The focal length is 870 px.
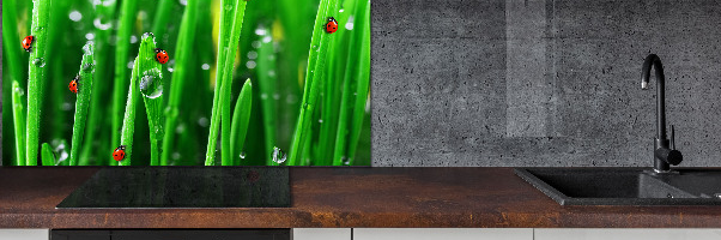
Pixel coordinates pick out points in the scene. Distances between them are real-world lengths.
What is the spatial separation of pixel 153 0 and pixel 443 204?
3.50ft

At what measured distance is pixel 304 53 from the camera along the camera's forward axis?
8.19 ft

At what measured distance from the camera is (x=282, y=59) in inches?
98.2

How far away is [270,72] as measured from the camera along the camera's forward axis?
2.50m

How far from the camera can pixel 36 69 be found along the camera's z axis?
246 cm

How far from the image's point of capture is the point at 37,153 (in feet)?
8.15

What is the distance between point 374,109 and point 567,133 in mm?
565

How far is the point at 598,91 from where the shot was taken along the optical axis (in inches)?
102

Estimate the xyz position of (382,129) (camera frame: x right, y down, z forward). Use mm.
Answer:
(63, 26, 2551)

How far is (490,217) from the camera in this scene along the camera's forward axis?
188cm

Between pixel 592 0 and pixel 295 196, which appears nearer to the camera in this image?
pixel 295 196

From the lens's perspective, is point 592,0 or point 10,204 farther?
point 592,0

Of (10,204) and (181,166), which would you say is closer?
(10,204)

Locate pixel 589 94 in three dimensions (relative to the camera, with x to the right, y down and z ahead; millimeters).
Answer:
(662, -76, 2580)

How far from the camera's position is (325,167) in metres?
2.54

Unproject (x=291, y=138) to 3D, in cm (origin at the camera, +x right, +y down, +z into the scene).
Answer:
(-20, 5, 253)

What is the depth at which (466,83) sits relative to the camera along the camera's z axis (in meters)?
2.56

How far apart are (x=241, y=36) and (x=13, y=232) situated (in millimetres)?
908

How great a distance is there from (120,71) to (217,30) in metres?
0.31

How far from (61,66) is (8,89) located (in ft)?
0.55

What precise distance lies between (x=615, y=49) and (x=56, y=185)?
5.26 ft
